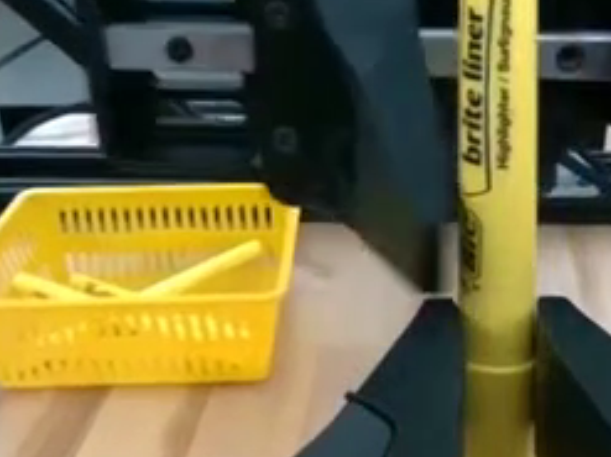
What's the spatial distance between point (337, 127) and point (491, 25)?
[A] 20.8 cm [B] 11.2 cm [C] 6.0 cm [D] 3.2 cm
C
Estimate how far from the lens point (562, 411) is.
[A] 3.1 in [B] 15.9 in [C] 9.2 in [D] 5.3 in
A
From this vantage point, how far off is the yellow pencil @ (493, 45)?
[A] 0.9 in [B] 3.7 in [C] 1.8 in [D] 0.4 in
B
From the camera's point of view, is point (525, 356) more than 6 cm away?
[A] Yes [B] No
A
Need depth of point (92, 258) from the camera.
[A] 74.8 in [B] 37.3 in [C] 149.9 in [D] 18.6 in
D
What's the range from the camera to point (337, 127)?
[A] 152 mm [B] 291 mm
A
